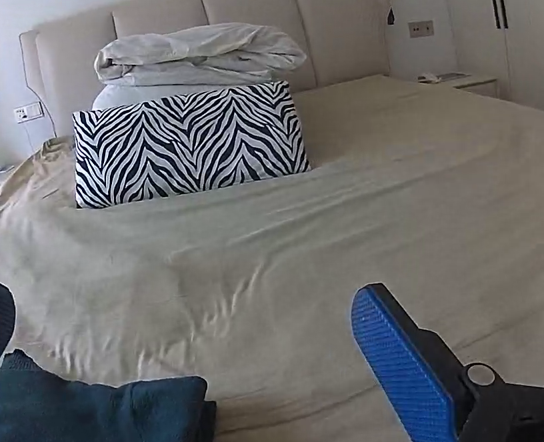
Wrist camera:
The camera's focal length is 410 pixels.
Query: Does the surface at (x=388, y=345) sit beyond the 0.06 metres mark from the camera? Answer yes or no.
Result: Yes.
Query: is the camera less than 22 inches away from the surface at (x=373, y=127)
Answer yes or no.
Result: No.
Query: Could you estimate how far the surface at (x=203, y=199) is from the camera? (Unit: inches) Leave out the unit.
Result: 35.2
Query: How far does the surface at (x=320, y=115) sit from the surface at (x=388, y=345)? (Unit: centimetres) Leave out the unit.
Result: 139.1
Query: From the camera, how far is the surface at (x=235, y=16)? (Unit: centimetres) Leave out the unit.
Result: 181.4
